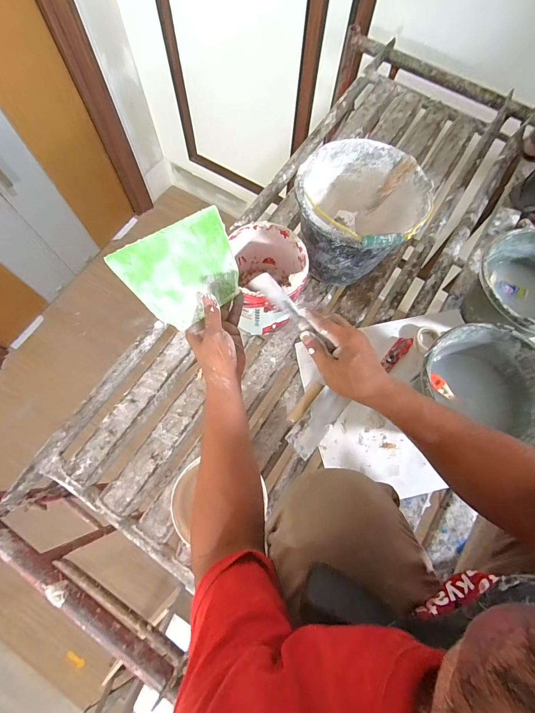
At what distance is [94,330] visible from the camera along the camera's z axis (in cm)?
234.0

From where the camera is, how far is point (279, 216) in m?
0.911

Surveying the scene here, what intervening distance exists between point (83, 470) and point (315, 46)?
183.7 cm

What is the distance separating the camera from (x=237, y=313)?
509 mm

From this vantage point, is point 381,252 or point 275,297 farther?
point 381,252

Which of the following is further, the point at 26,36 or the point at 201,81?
the point at 201,81

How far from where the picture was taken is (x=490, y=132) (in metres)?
0.996

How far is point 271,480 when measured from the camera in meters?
0.691

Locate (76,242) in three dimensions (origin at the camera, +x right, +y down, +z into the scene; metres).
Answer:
(-1.311, -0.783, 2.264)

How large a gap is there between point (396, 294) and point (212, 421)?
60.3 cm

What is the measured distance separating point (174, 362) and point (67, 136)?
1.870 m

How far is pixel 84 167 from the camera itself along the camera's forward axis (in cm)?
202.2

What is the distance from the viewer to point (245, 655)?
232 millimetres

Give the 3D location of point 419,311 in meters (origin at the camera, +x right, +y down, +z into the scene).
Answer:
(0.377, -0.111, 0.816)

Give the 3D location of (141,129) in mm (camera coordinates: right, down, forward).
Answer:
(-838, -1512, 2197)

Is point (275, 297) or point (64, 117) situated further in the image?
point (64, 117)

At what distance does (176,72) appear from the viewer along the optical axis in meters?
1.859

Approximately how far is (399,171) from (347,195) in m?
0.136

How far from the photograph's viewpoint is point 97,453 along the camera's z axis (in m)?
0.686

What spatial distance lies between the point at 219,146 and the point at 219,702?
2571mm

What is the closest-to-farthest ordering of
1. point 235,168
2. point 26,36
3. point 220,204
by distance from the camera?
point 26,36 → point 235,168 → point 220,204

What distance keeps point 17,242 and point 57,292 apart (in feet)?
1.448

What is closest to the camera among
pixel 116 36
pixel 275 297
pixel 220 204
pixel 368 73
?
pixel 275 297
